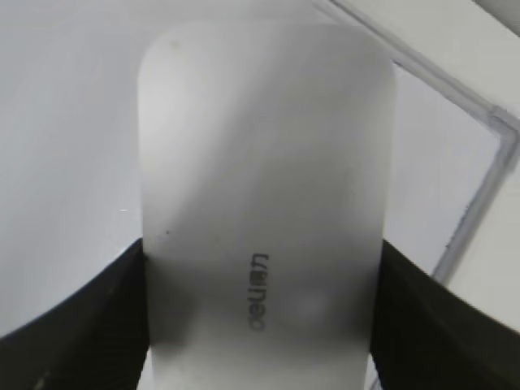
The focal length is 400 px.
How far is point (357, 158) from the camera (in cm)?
9.7
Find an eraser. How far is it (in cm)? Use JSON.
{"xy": [264, 179], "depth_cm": 9.8}
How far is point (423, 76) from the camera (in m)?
0.372
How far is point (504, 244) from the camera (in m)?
0.387
